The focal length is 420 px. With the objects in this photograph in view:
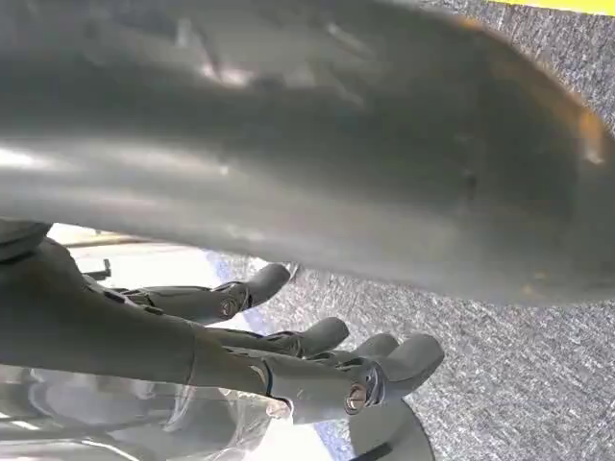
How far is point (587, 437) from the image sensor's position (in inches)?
22.39

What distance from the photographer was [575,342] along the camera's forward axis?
0.572 meters

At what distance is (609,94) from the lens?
50.9 centimetres

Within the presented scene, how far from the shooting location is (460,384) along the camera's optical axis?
75.4 centimetres

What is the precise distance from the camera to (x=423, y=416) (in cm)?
84.4

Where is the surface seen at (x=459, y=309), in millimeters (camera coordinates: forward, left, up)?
(741, -278, -144)

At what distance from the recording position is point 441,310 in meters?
0.776

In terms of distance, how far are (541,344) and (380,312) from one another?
36.6 centimetres

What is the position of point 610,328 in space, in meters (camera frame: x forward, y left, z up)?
(0.531, -0.407, -0.132)

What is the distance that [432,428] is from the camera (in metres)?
0.823

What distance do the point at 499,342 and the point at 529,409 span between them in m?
0.111

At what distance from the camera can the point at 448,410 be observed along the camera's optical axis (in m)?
0.783

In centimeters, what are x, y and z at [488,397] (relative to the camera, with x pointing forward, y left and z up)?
(70.5, -31.7, -29.1)

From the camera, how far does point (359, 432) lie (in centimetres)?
100.3
